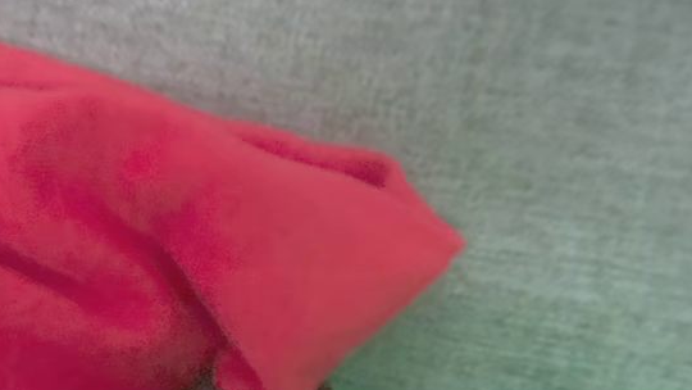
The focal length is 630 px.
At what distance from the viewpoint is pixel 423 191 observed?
0.288 ft

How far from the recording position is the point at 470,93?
0.295 ft

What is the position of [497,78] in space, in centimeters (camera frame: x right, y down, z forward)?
(2.0, -1.5, 9.0)

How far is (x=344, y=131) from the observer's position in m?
0.088

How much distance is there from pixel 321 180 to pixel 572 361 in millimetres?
41

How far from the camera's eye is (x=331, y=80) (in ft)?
0.292

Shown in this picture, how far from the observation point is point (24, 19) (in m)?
0.088

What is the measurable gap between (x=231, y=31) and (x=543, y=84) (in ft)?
0.139

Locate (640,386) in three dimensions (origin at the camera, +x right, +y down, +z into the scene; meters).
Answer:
(0.038, 0.025, 0.086)

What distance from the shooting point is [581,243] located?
0.088 metres

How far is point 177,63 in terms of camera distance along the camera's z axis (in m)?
0.088

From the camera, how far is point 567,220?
89 mm

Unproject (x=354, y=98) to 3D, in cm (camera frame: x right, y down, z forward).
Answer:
(0.1, -1.3, 8.9)

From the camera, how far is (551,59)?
9.1 centimetres
